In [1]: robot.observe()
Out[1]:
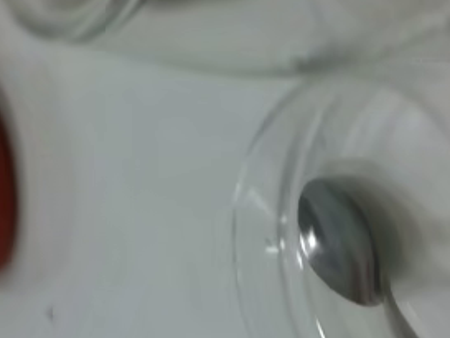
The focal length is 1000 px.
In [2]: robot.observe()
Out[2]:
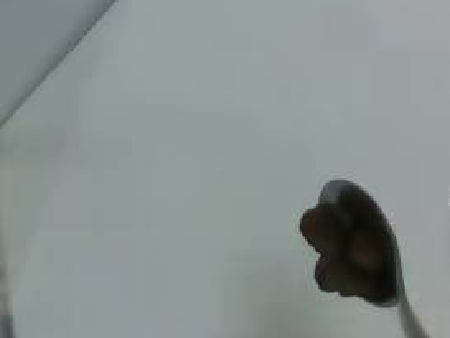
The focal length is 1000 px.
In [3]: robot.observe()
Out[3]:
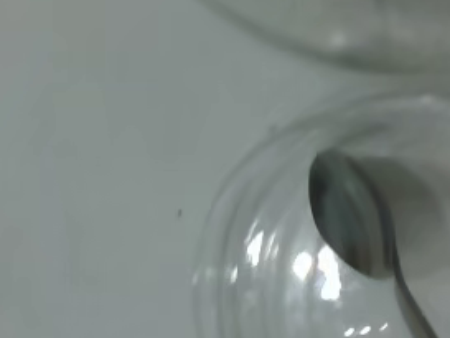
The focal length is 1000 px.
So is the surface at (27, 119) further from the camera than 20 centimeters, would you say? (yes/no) yes
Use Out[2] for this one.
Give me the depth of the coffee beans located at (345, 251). 19.8 centimeters
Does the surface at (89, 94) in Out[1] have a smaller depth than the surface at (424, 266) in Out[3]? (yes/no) no
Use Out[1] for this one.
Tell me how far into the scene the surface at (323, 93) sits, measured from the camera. 21.7 centimeters
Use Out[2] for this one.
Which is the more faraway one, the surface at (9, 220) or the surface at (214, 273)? the surface at (9, 220)
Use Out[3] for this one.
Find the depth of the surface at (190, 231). 24.9 centimeters
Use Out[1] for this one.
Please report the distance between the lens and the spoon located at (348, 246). 19.7 centimeters
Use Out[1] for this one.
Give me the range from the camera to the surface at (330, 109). 21.4 centimeters
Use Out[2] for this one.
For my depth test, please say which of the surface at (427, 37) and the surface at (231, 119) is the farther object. the surface at (231, 119)
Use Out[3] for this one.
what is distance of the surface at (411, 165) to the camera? 21.1 centimeters
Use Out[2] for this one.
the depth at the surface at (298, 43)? 45.8 centimeters
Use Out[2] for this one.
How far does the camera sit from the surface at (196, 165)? 56.9 centimeters
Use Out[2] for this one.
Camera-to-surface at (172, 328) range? 62.4 centimeters
